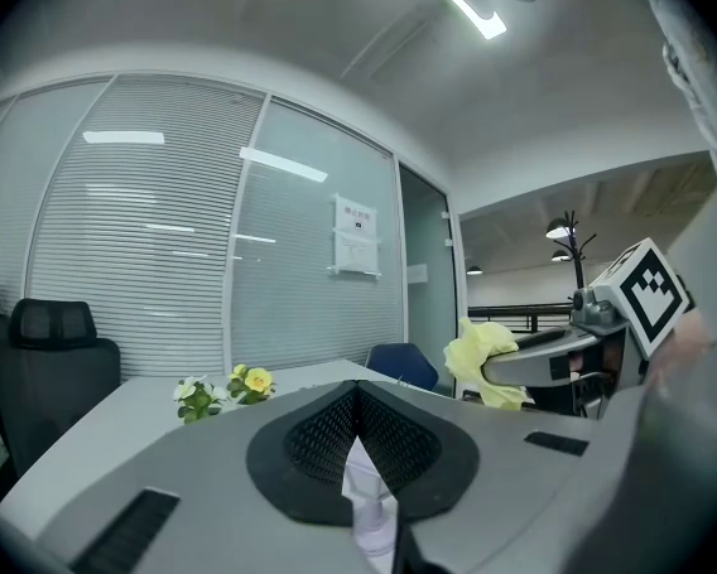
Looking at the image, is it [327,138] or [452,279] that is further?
[452,279]

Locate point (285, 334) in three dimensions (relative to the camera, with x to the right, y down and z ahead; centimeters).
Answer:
(-34.9, 23.2, 86.4)

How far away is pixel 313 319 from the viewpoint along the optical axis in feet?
3.14

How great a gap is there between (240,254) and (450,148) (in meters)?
2.88

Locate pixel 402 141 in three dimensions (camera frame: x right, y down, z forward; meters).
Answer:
(0.441, -1.450, 1.600)

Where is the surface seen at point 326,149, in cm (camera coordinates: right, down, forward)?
(-21.2, -92.5, 109.7)

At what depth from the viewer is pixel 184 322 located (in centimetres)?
60.7

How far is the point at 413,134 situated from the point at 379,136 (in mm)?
678

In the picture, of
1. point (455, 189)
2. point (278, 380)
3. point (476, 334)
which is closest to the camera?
point (476, 334)

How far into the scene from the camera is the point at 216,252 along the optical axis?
707 millimetres

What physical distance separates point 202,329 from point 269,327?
29.5cm

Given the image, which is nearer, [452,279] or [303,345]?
[303,345]

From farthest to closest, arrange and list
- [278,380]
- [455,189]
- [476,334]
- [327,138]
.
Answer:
1. [455,189]
2. [327,138]
3. [278,380]
4. [476,334]

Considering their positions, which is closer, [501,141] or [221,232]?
[221,232]

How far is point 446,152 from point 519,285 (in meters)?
2.30

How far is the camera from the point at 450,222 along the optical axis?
78.77 inches

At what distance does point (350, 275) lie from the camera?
3.668ft

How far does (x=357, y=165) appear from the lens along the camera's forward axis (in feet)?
4.08

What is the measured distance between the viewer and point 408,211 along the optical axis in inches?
86.80

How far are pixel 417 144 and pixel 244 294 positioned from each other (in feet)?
7.28

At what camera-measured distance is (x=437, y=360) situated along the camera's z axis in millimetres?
1940

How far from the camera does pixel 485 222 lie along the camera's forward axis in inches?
95.78

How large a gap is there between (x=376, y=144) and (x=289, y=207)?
1.02m
